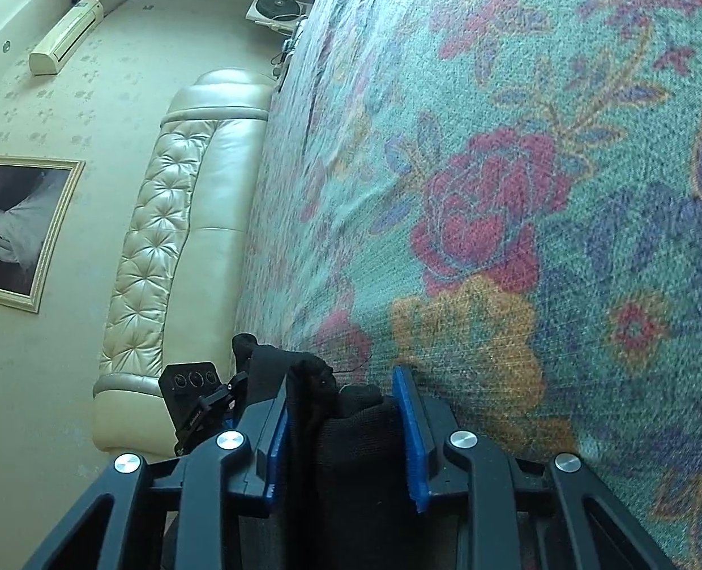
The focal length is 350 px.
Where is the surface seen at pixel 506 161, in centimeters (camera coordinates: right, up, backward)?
(4.6, 3.7, -9.1)

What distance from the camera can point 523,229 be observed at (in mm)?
84

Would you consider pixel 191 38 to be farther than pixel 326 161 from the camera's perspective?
Yes

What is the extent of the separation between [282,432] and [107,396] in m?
1.428

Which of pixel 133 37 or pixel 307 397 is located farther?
pixel 133 37

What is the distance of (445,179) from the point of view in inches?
4.72

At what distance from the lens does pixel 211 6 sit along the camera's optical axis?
2.139 meters

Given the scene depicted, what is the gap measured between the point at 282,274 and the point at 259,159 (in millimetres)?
1190

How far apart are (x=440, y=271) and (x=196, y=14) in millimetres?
3314

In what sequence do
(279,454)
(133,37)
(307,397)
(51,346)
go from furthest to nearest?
(133,37) → (51,346) → (307,397) → (279,454)

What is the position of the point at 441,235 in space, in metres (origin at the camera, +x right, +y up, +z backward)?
(0.032, 0.018, -0.120)

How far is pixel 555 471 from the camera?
0.058 meters

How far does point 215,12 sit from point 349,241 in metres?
3.224

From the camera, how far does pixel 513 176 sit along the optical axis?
0.088 m

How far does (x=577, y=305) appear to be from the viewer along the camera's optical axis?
67mm

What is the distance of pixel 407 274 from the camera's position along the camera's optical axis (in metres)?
0.140

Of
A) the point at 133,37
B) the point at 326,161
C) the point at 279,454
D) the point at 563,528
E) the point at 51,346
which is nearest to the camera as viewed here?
the point at 563,528

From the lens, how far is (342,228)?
22.7 cm

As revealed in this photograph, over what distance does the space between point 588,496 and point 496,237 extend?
7.3 centimetres

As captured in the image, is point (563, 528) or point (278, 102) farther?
point (278, 102)

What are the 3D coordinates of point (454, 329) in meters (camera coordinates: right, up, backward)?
(0.033, -0.014, -0.108)

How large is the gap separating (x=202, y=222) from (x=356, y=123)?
1.272m

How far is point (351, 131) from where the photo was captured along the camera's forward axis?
23.8 centimetres
